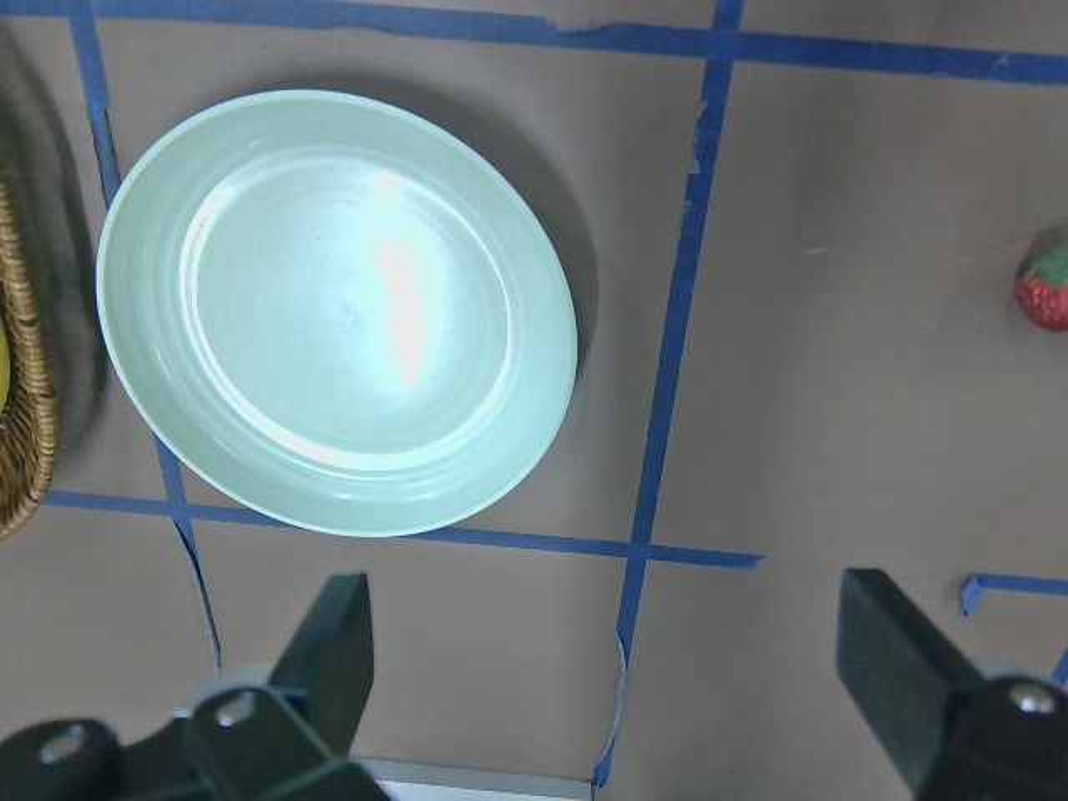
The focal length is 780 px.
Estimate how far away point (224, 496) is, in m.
0.392
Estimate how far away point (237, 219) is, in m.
0.313
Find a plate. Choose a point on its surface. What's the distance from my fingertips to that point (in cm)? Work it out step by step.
Where the fingertips would meet: at (603, 588), depth ≈ 15.9 cm
Plate: at (336, 299), depth ≈ 33.0 cm
Ahead = object depth - fingertip depth = 33.0 - 15.9 = 17.1 cm
Right of the fingertips ≈ -10.1 cm
Down from the fingertips ≈ -8.1 cm
Total distance = √(ahead² + right² + down²) = √(17.1² + (-10.1)² + (-8.1)²) = 21.4 cm
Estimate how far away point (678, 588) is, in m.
0.404
